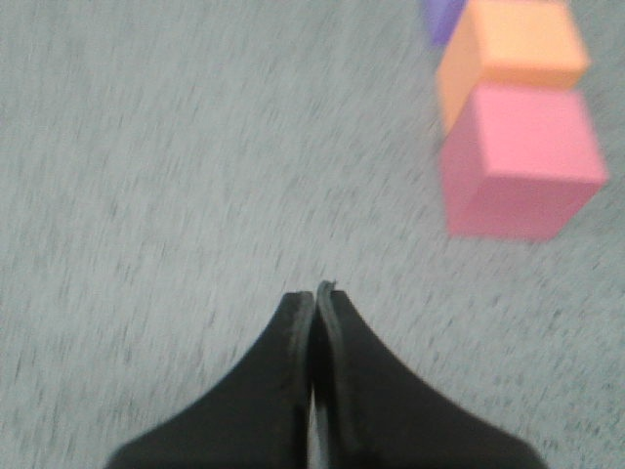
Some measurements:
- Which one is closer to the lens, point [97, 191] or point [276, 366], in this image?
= point [276, 366]
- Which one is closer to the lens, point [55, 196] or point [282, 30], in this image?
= point [55, 196]
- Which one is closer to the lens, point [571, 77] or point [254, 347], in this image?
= point [254, 347]
